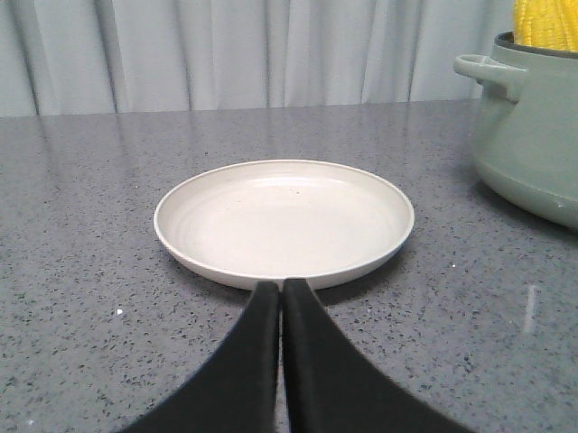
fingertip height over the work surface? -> 103mm
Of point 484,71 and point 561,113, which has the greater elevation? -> point 484,71
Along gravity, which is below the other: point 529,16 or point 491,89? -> point 491,89
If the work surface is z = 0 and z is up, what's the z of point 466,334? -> 0mm
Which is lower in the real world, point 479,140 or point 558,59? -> point 479,140
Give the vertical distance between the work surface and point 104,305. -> 0mm
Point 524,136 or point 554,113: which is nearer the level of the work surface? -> point 524,136
